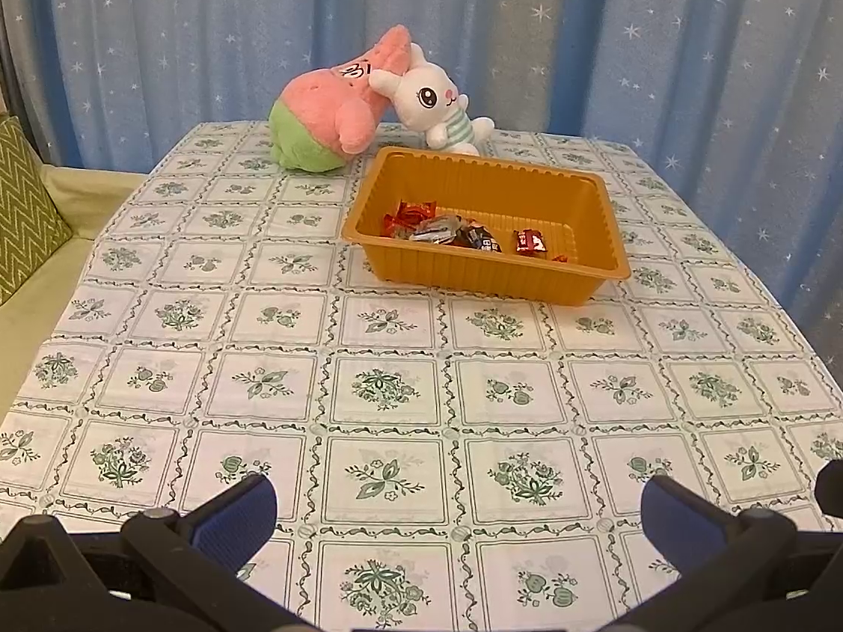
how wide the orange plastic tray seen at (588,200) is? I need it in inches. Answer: About 10.7 in
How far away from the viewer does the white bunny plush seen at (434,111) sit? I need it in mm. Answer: About 711 mm
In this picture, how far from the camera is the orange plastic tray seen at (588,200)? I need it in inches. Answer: About 25.0 in
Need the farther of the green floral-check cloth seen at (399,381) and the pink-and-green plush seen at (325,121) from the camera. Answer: The pink-and-green plush
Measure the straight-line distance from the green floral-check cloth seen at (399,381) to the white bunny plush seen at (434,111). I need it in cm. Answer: About 43.2 cm
